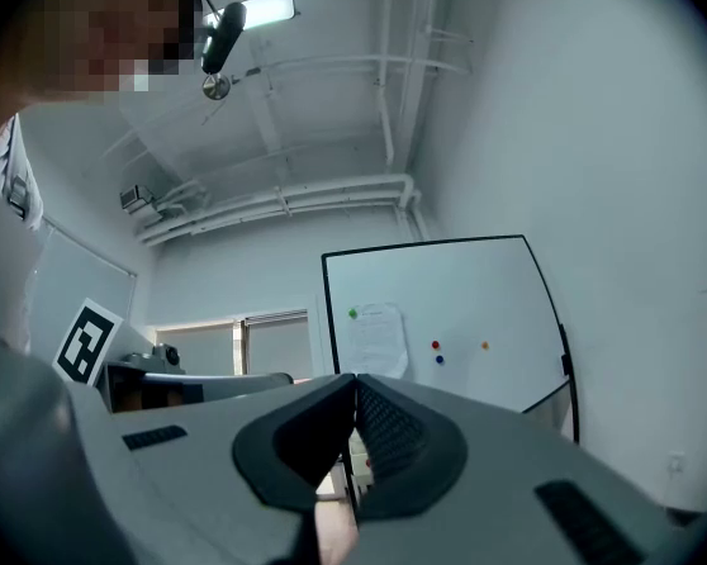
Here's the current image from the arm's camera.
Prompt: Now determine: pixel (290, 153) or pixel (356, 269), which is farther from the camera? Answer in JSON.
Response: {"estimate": "pixel (290, 153)"}

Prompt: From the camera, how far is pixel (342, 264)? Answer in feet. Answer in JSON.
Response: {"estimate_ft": 2.7}

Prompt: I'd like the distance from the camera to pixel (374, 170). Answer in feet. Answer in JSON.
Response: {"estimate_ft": 7.7}

